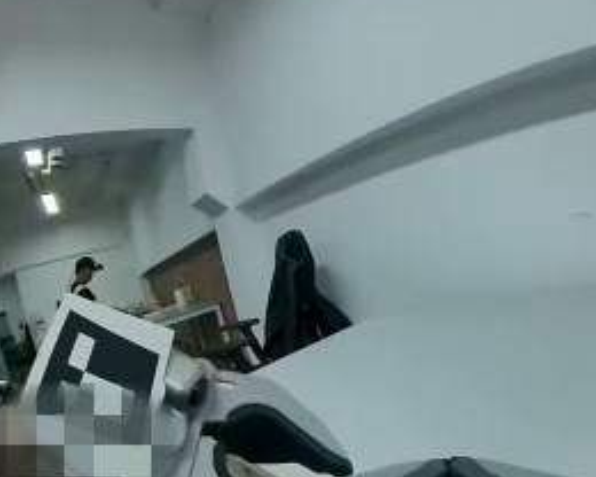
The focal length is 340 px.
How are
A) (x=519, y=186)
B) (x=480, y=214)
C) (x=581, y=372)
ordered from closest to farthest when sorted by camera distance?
(x=581, y=372), (x=519, y=186), (x=480, y=214)

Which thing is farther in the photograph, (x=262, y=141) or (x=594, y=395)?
(x=262, y=141)

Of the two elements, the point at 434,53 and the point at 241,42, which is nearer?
the point at 434,53

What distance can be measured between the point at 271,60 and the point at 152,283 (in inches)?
238.29

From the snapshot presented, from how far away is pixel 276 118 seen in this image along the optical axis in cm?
212.7

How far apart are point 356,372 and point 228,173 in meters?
2.318

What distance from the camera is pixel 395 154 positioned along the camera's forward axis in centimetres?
155.3

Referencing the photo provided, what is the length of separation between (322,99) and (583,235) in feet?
4.442

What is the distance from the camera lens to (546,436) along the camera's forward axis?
11.49 inches

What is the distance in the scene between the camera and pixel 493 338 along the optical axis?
66.3 centimetres

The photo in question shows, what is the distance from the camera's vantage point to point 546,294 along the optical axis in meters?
0.867

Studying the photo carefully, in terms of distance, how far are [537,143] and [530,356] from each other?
826 mm

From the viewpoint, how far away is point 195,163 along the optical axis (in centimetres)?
292.3

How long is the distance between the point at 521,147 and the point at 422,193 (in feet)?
1.595

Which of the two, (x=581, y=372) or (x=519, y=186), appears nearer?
(x=581, y=372)

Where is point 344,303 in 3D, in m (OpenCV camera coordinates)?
(0.262, 0.382, 2.051)

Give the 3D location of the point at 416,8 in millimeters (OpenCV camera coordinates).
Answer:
(370, -908, 1216)

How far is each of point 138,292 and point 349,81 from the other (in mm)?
7018

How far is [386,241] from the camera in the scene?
1.673 meters

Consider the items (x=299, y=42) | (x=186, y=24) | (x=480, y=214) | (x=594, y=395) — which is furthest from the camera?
(x=186, y=24)

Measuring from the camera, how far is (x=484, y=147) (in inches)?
45.76

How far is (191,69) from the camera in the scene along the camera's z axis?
2915mm

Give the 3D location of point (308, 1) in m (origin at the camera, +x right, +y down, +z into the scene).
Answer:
(-0.037, -1.244, 1.788)
